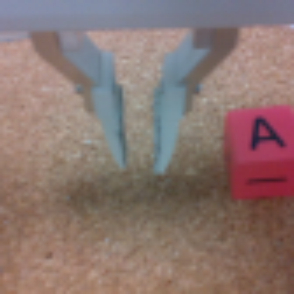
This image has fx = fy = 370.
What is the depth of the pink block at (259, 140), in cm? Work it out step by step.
Actual size: about 4.3 cm
Endpoints: (259, 110), (259, 194)
Size in pixels = 194 - 110 = 84 px
Depth = focal length * actual size / size in pixels = 370 * 4.3 / 84 = 18.9 cm
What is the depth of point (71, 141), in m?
0.240
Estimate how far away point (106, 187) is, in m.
0.216
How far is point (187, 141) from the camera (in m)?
0.229
